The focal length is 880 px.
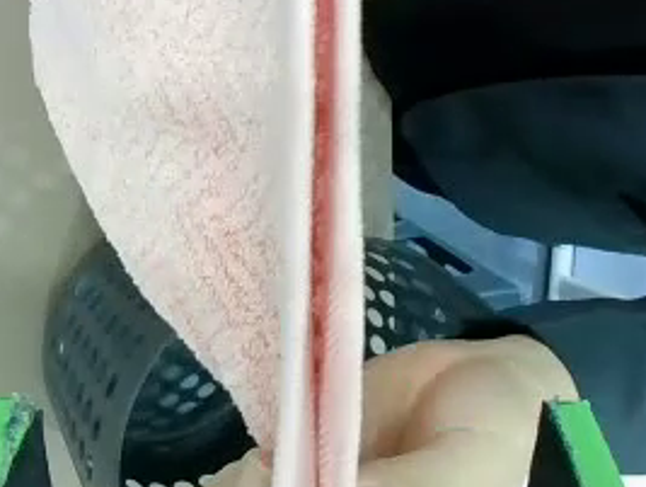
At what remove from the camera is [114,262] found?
53.2 centimetres

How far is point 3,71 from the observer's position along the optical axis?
0.513 metres

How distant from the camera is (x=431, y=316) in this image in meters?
0.524

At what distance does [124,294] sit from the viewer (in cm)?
48.1

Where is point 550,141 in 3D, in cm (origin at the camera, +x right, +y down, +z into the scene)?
(15.3, -6.7, 57.1)

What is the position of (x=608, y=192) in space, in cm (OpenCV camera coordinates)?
(19.1, -3.2, 56.3)

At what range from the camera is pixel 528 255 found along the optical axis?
2.090 meters

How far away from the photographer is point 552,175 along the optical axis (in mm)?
593

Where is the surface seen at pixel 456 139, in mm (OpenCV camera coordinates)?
(100, -77, 648)

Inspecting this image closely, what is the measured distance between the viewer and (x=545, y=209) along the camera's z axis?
629mm

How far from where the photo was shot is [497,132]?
608mm

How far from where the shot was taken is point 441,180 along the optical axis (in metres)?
0.699
